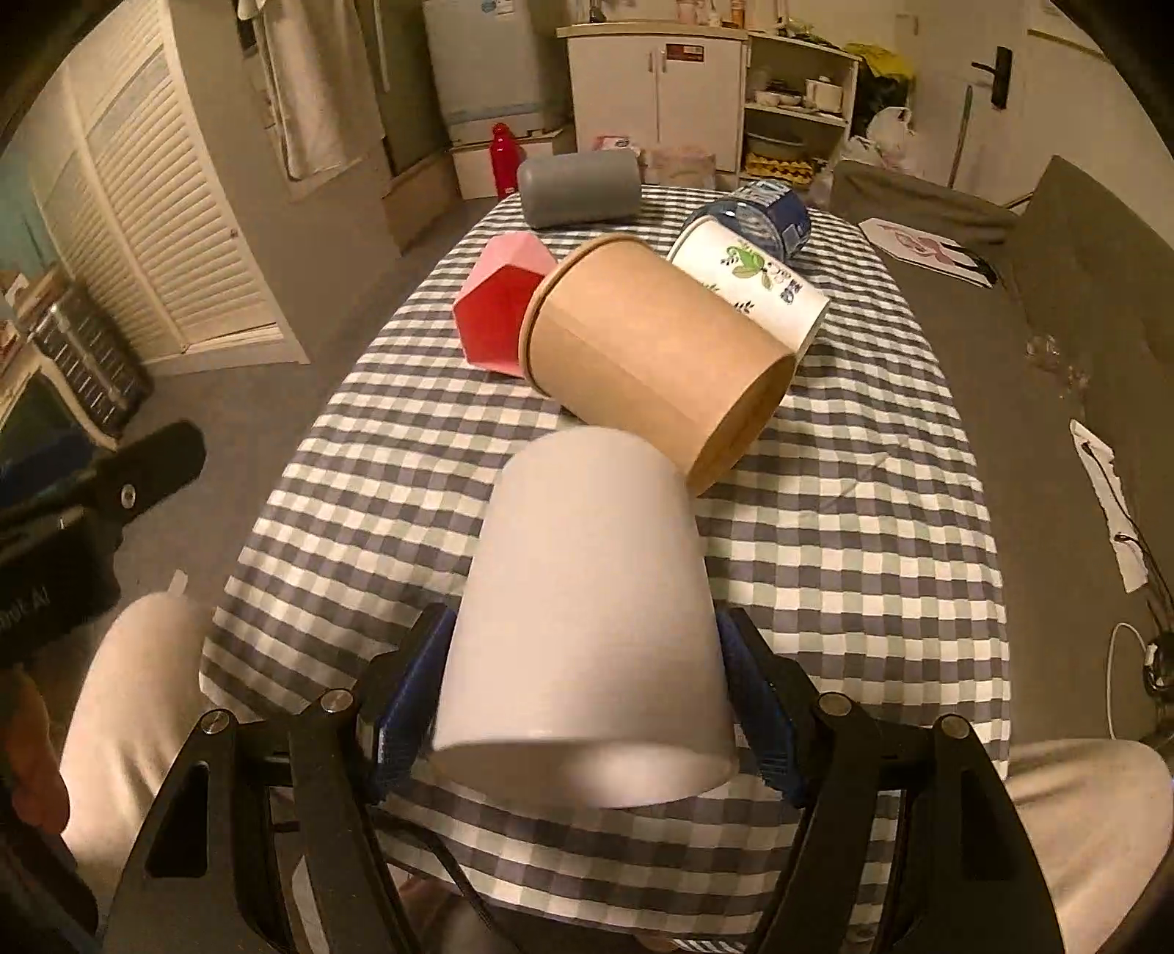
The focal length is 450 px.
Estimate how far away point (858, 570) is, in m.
0.163
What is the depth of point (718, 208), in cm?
23.7
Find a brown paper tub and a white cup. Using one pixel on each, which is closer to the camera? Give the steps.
Brown paper tub: pixel (637, 349), depth ≈ 15.2 cm
White cup: pixel (585, 677), depth ≈ 7.4 cm
Comparison: 7.4 < 15.2
Closer to the camera: white cup
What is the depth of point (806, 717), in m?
0.068
